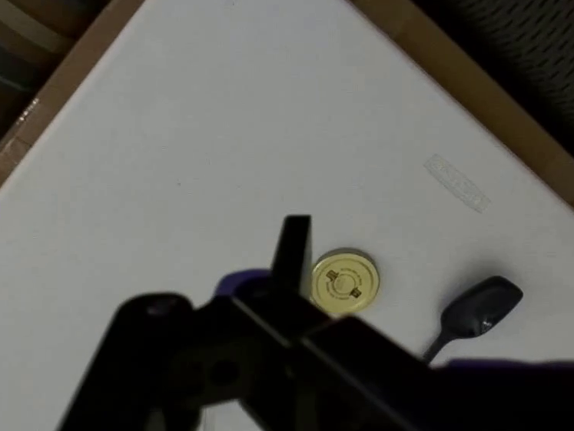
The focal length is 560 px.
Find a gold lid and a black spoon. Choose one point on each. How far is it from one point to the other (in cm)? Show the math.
Gold lid: pixel (346, 275), depth ≈ 53.2 cm
Black spoon: pixel (486, 302), depth ≈ 55.6 cm
Gap across the image ≈ 14.1 cm
Depth gap = 55.6 − 53.2 = 2.4 cm
Straight-line distance = √(gap across the image² + depth gap²) = √(14.1² + 2.4²) = 14.3 cm
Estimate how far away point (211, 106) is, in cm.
47.1
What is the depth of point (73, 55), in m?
0.475
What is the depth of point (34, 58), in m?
0.497
